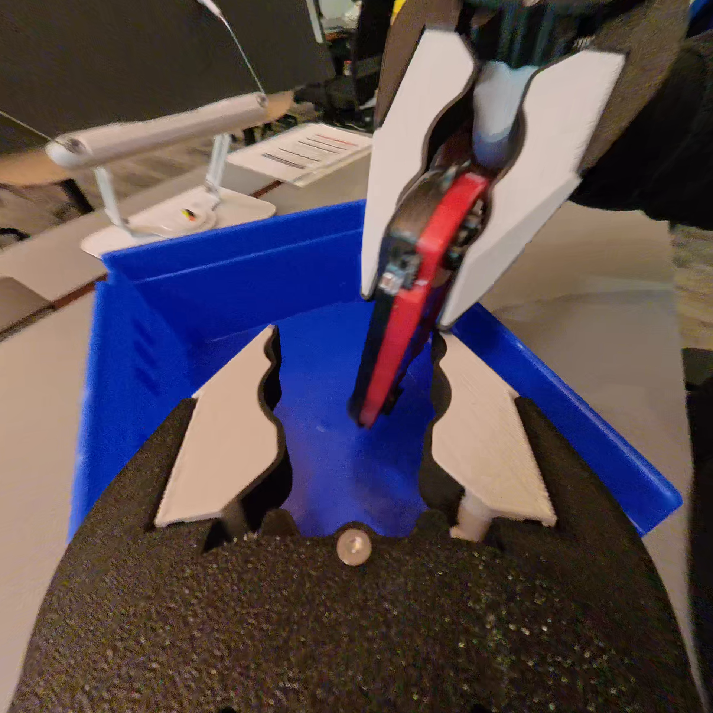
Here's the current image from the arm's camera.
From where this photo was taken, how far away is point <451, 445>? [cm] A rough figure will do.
Approx. 8 cm

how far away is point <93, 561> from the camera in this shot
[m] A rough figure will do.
Approx. 0.05 m

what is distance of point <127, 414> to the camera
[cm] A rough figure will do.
Approx. 16 cm

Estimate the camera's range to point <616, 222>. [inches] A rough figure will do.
Approx. 18 in

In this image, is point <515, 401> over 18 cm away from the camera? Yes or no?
No

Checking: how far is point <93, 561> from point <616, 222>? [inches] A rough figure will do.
Approx. 25 in

